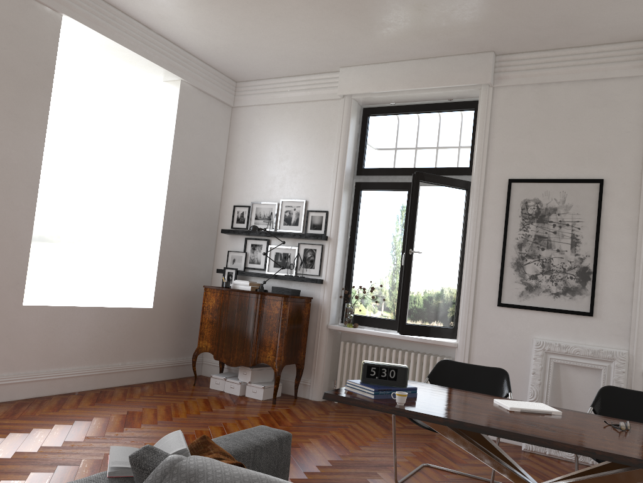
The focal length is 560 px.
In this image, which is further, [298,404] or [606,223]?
[298,404]

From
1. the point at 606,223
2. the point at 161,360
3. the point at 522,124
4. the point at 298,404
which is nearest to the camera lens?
the point at 606,223

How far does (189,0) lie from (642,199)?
473 cm

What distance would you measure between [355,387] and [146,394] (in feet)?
11.5

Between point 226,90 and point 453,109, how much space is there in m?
3.02

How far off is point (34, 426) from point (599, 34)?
6.06 m

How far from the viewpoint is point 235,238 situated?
739 cm

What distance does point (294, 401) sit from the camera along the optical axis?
640 cm

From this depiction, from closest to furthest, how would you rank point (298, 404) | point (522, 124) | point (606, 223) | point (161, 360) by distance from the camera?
point (606, 223) < point (522, 124) < point (298, 404) < point (161, 360)

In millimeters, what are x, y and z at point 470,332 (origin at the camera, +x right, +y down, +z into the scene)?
(1545, 818, 5793)

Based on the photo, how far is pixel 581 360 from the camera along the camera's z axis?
5265 mm

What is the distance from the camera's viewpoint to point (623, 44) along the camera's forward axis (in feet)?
17.6

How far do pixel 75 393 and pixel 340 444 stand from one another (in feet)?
9.22

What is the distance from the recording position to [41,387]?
537cm

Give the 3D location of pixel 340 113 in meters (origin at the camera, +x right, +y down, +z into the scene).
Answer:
(0.23, -1.71, 6.80)

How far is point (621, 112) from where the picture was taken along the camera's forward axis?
211 inches

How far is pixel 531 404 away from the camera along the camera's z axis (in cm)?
339

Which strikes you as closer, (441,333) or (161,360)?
(441,333)

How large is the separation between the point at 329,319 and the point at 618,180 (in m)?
3.38

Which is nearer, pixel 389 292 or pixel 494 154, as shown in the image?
pixel 494 154

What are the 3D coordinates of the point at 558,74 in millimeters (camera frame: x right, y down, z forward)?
(2398, -1809, 5632)

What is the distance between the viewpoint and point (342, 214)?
6.72 meters

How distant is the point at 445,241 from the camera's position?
609cm
